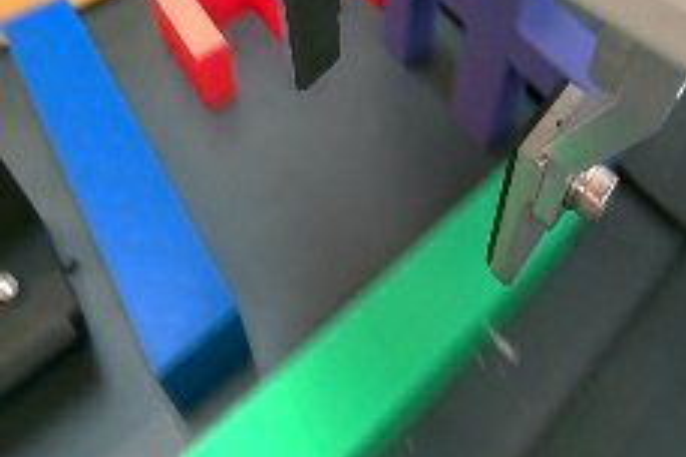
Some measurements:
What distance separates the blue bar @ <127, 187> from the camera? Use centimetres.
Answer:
About 21.8 cm
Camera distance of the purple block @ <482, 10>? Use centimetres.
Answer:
About 24.7 cm
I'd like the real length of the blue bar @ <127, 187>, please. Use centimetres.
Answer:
About 19.8 cm
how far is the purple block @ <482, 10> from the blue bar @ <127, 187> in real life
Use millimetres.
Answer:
About 189 mm
